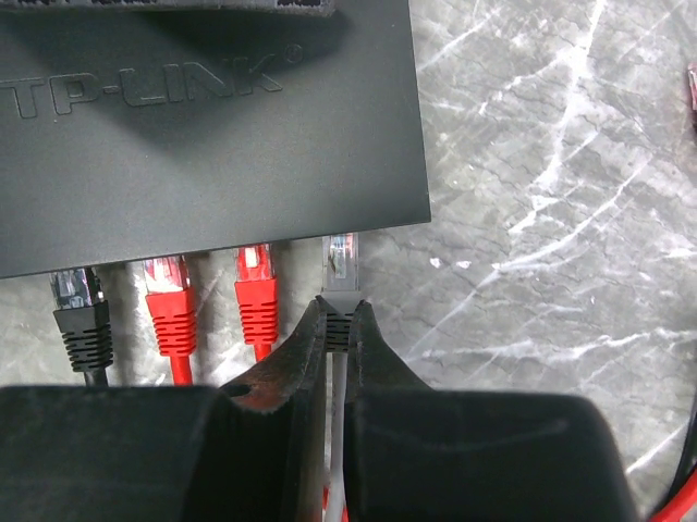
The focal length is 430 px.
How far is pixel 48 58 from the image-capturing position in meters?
0.112

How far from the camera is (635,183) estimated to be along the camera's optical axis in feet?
0.548

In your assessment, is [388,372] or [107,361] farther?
[107,361]

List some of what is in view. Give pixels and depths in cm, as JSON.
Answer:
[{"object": "grey plug", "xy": [342, 261], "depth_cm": 13.8}, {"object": "black plug", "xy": [78, 299], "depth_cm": 13.3}, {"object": "black TP-LINK switch", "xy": [208, 120], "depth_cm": 11.7}]

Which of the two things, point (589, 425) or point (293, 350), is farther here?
point (293, 350)

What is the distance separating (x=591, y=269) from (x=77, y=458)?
179mm

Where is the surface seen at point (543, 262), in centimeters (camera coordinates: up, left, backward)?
(-0.2, -7.3, -16.7)

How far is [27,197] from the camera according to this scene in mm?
116

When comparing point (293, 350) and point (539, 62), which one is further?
point (539, 62)

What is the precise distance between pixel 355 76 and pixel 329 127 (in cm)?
1.6

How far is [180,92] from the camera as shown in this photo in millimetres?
115

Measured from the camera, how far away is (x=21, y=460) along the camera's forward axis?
0.031 metres

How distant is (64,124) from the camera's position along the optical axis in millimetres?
114

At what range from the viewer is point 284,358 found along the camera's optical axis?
9.3cm

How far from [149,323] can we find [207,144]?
0.074 meters

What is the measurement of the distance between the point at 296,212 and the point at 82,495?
0.098 metres

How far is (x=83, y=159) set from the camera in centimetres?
11.5

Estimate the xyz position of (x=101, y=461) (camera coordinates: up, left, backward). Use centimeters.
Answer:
(-1.5, 1.9, -3.1)
